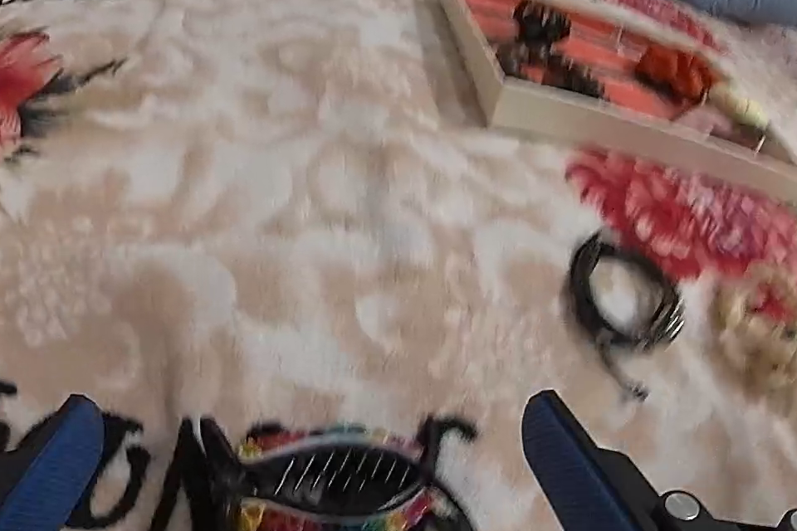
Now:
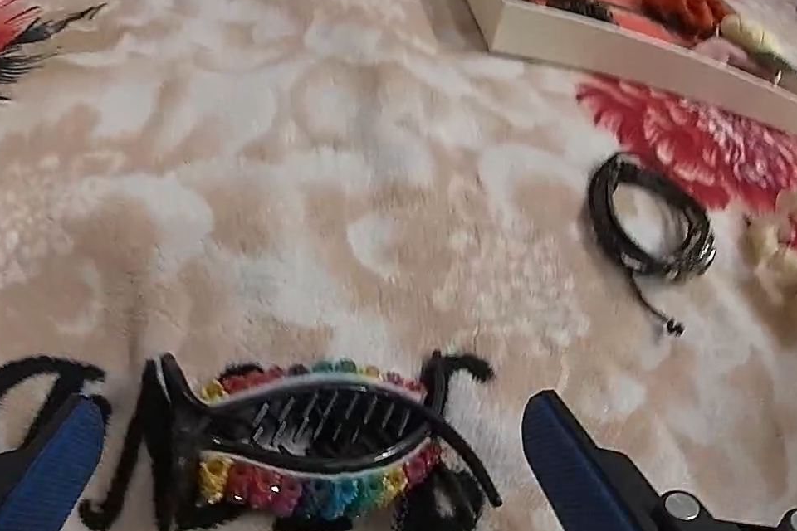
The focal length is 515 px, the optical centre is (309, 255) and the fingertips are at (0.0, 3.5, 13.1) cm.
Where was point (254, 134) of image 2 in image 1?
[272, 209]
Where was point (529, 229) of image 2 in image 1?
[515, 305]
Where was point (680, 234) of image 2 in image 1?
[652, 305]
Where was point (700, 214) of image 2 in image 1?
[671, 288]
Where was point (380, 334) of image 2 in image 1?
[383, 400]
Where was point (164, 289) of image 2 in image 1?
[197, 353]
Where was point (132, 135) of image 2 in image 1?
[161, 203]
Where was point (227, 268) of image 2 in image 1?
[252, 337]
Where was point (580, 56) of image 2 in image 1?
[573, 131]
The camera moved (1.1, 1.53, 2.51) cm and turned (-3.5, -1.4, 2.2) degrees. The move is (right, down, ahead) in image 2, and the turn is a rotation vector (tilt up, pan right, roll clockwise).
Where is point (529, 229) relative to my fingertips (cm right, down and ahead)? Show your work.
In image 1: (515, 305)
Lens distortion: too large to triangulate
Estimated depth ≈ 18.4 cm
Right of the camera ≈ 8.4 cm
Down from the camera ≈ -1.0 cm
From the fingertips = (right, down, depth) - fingertips = (8.4, -1.0, 18.4) - (0.0, 3.5, 13.1) = (8.4, -4.5, 5.3) cm
Between the fingers? no
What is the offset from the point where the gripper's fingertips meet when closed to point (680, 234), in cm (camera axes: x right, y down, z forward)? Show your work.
In image 1: (652, 305)
Lens distortion: too large to triangulate
Estimated depth ≈ 18.9 cm
Right of the camera ≈ 16.8 cm
Down from the camera ≈ -1.0 cm
From the fingertips = (right, down, depth) - fingertips = (16.8, -1.0, 18.9) - (0.0, 3.5, 13.1) = (16.8, -4.5, 5.8) cm
Between the fingers? no
